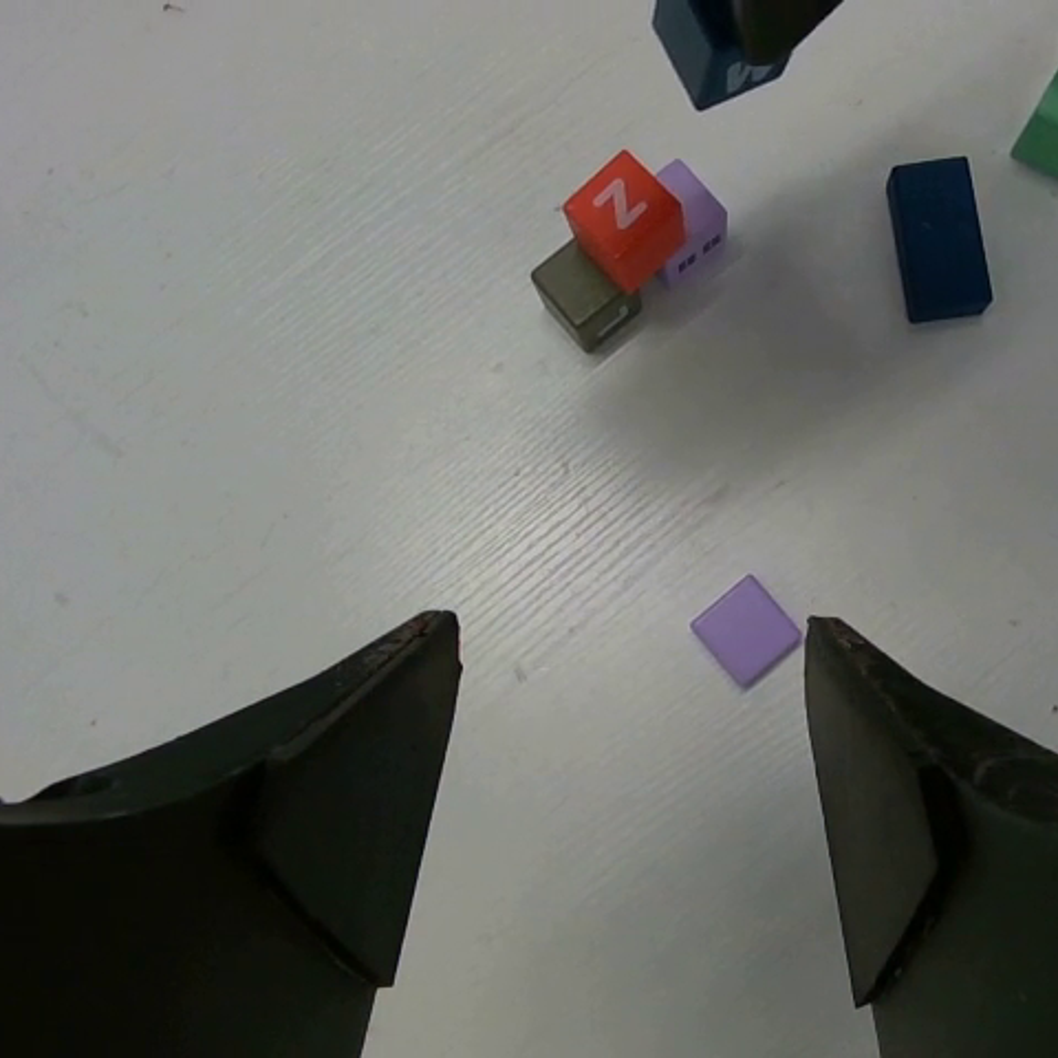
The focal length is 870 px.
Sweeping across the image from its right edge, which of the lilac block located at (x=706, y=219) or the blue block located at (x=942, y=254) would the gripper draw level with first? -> the blue block
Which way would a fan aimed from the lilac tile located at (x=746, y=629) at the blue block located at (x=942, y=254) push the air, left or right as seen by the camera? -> right
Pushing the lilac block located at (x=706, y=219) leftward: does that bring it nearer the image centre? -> yes
